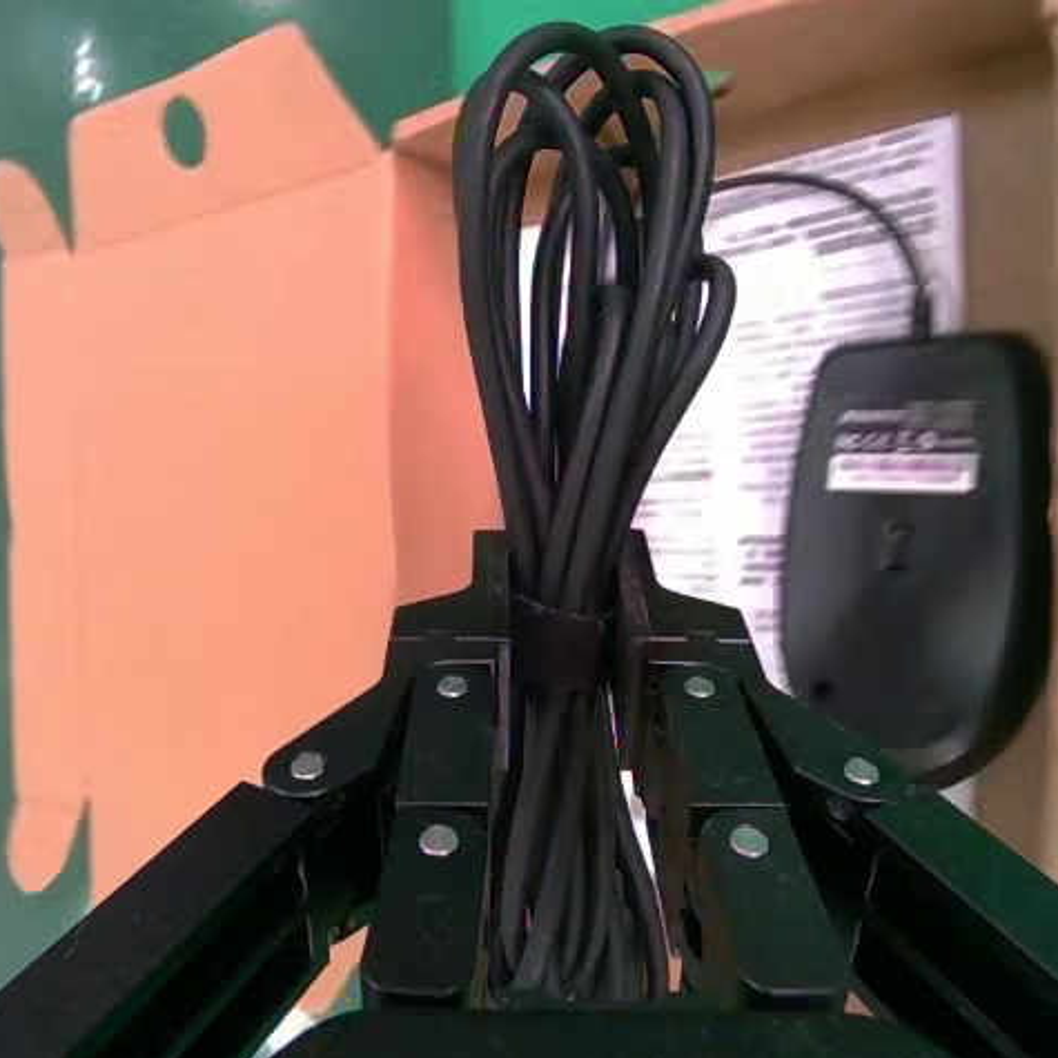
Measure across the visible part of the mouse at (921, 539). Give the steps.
Actual size ≈ 5.6 cm
Endpoints: (785, 539), (1050, 539)
Apparent size = 1050 - 785 = 265 px
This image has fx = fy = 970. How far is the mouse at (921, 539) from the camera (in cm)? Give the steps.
Depth = focal length · actual size / apparent size = 970 · 5.6 / 265 = 20.5 cm
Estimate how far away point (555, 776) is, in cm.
15.2
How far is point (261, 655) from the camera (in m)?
0.36
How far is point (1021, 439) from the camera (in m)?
0.20
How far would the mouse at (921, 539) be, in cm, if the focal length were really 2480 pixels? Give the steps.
Depth = focal length · actual size / apparent size = 2480 · 5.6 / 265 = 52.4 cm
